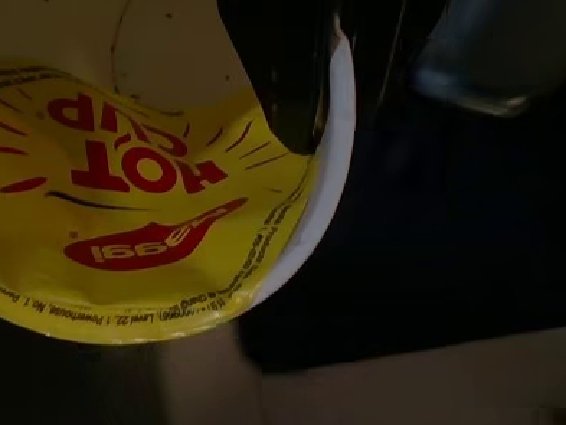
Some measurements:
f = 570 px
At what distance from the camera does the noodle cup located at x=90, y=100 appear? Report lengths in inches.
5.4 inches
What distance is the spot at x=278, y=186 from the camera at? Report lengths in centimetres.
12.1 centimetres
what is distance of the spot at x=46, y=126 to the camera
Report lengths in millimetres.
126 millimetres
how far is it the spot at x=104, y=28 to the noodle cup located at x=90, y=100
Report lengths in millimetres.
25 millimetres
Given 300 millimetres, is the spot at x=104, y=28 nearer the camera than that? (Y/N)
Y
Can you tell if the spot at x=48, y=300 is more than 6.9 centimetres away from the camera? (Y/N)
Y
